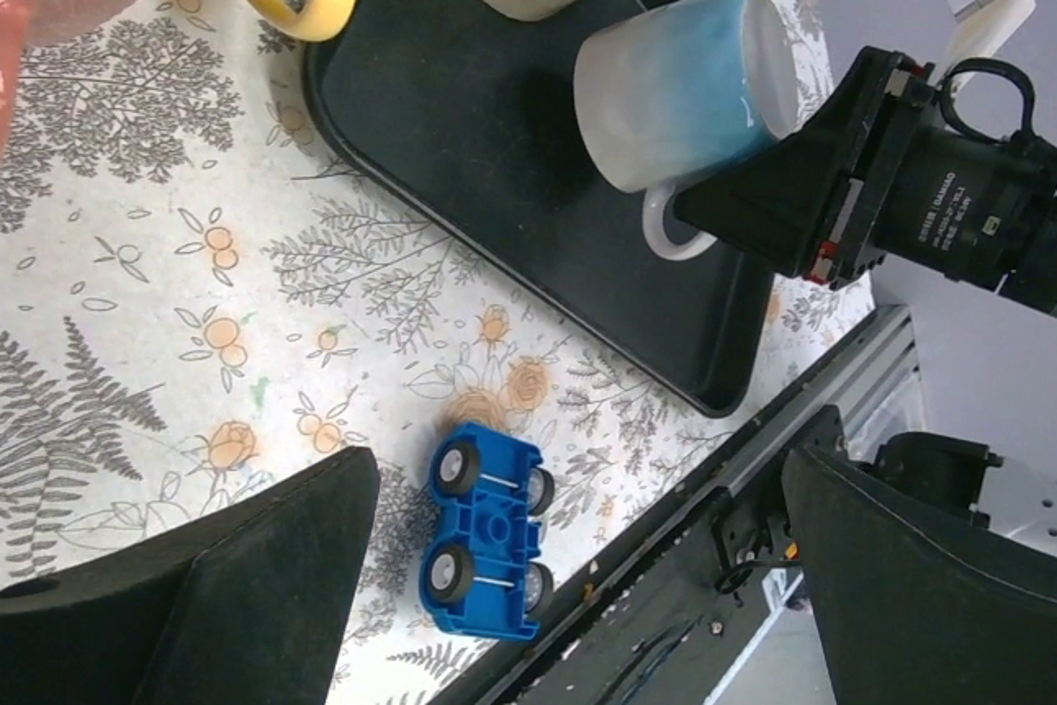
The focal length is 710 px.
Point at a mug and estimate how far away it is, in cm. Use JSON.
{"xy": [684, 79], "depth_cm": 33.3}
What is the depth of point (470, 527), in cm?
31.8
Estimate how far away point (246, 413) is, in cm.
27.8
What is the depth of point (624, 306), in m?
0.439
